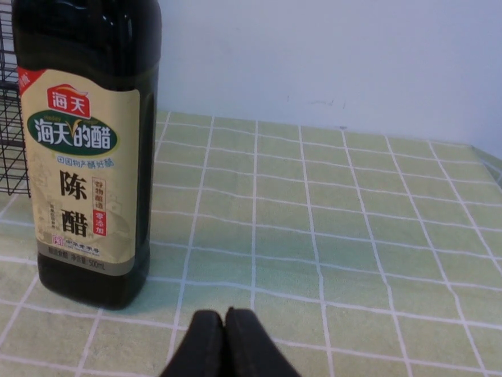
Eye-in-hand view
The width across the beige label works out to 6.3 cm.
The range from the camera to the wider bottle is 23.4 cm.
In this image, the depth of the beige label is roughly 25.8 cm.
